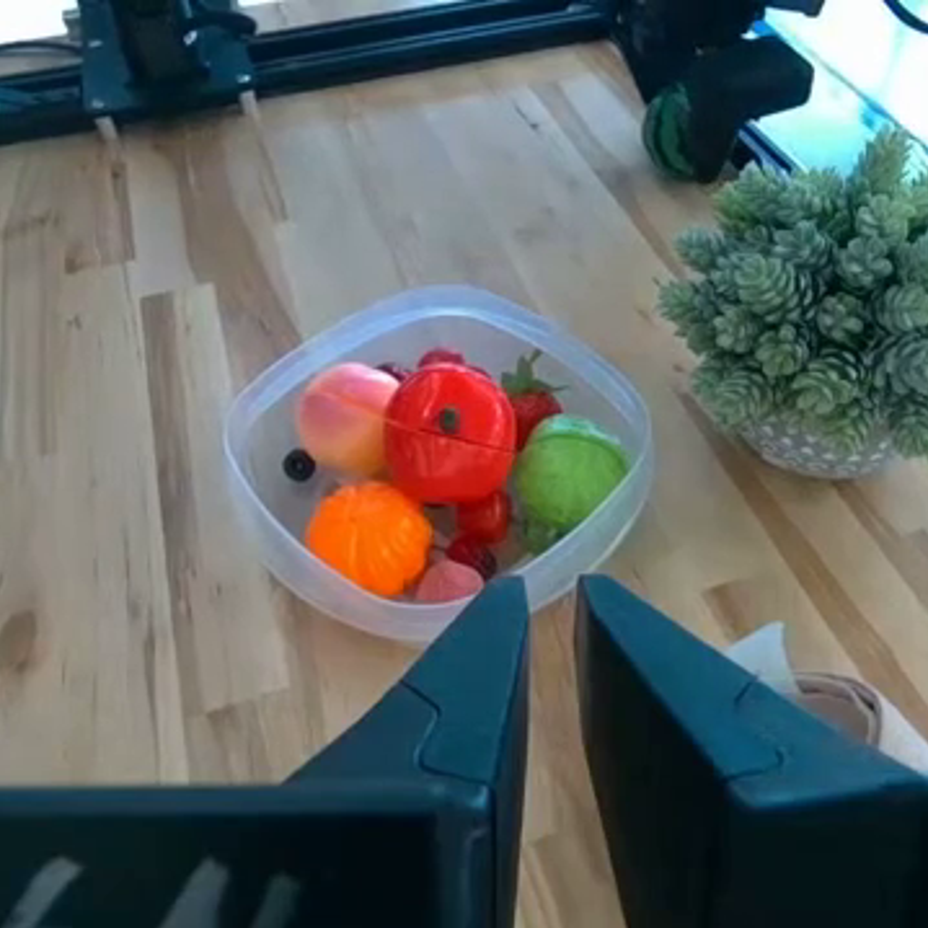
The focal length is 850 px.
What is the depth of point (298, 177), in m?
0.631
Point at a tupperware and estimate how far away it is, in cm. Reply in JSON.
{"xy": [373, 611], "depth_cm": 35.6}
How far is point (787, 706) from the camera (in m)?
0.070
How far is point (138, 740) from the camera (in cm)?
34.2
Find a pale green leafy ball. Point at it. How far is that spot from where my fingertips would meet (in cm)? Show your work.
Where the fingertips would meet: pixel (556, 612), depth ~ 10.9 cm
Pale green leafy ball: pixel (854, 295), depth ~ 34.3 cm
Ahead = object depth - fingertip depth = 34.3 - 10.9 = 23.4 cm
Right of the fingertips ~ 14.5 cm
Down from the fingertips ~ -8.9 cm
Total distance = sqrt(ahead**2 + right**2 + down**2) = sqrt(23.4**2 + 14.5**2 + (-8.9)**2) = 28.9 cm
